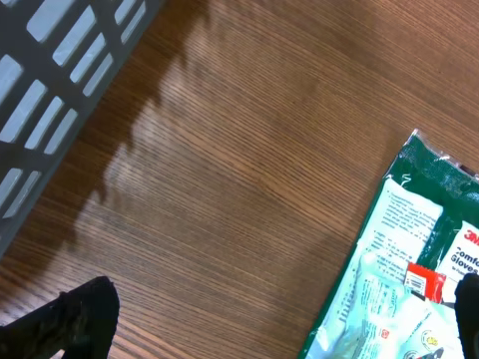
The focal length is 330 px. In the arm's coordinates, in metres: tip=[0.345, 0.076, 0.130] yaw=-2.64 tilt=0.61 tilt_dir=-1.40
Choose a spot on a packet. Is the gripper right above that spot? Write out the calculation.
Packet: pixel (444, 223)
Spot straight below the gripper: (240, 249)
Error right in the image ≈ 0.161 m
Error up in the image ≈ 0.020 m
Image right, in the arm's axes = (cos(yaw), sin(yaw)) = (cos(-2.64), sin(-2.64)) = (-0.877, -0.481)
Image up, in the arm's axes = (-sin(yaw), cos(yaw)) = (0.481, -0.877)
Move = error right × image right + error up × image up = 0.161 × (-0.877, -0.481) + 0.020 × (0.481, -0.877) = (-0.132, -0.095) m
Goal = tip + move = (0.345, 0.076) + (-0.132, -0.095) = (0.213, -0.019) m
Length of the move = √((-0.132)² + (-0.095)²) = 0.163 m
Lined up (within 0.02 m)? 0.163 ≥ 0.02, so no
